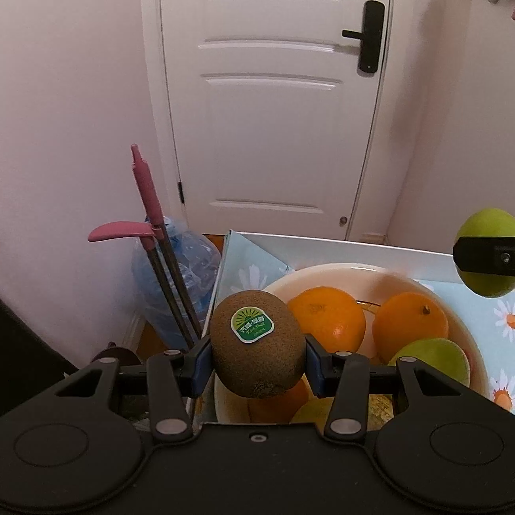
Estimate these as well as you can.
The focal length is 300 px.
<question>how far is the pink-handled mop near [147, 189] from the white door near [275, 119] in real life
In centimeters, please. Roughly is fine. Leave out the unit.</question>
<answer>83</answer>
<question>Using depth, how far is the cream bowl near [342, 271] from the brown kiwi near [256, 343] in centimeters? Roughly is fine. Leave out the unit.</question>
<answer>14</answer>
<question>How wide does the brown kiwi near [256, 343] measure in centimeters? Roughly is fine. Leave out the unit.</question>
<answer>4</answer>
<question>Give me the range from the camera to the white door near [275, 119]. In centimeters, please. Roughly is fine. Leave out the unit.</question>
<answer>99</answer>
